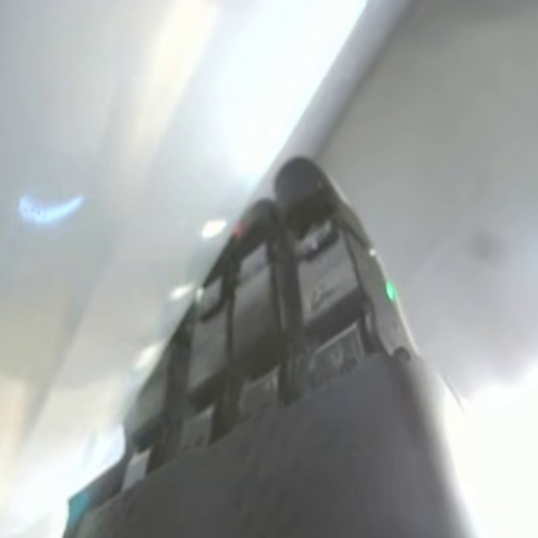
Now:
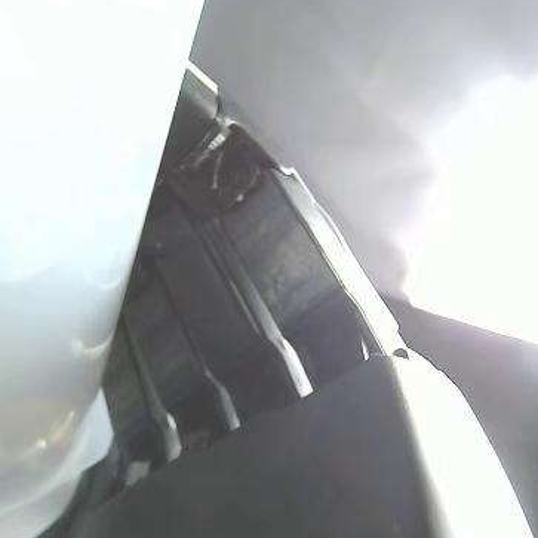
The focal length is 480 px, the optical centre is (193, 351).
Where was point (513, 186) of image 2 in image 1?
[506, 469]
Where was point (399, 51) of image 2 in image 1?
[430, 358]
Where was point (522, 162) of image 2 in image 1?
[514, 452]
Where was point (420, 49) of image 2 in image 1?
[446, 361]
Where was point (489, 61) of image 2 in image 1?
[495, 379]
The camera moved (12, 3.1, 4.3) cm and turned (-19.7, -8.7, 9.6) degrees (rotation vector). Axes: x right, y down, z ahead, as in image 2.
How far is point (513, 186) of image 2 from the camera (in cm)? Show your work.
In image 1: (506, 469)
Lens distortion: small
Corrected for the turn = (506, 469) rotated by (19.7, 8.7, -9.6) degrees = (623, 239)
Shift in x = 623 - 513 = 110 px
Pixels from centre = 623 - 193 = 430 px
Depth = (focal length * move right - pixels from centre * move ahead) / shift = (480 * 12 - 430 * 4.3) / 110 = (5760 - 1849) / 110 = 3911 / 110 = 35.6 cm
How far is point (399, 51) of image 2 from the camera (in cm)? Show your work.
In image 1: (430, 358)
Lens distortion: small
Corrected for the turn = (430, 358) rotated by (19.7, 8.7, -9.6) degrees = (534, 124)
Shift in x = 534 - 399 = 135 px
Pixels from centre = 534 - 193 = 341 px
Depth = (focal length * move right - pixels from centre * move ahead) / shift = (480 * 12 - 341 * 4.3) / 135 = (5760 - 1466.3) / 135 = 4293.7 / 135 = 31.8 cm
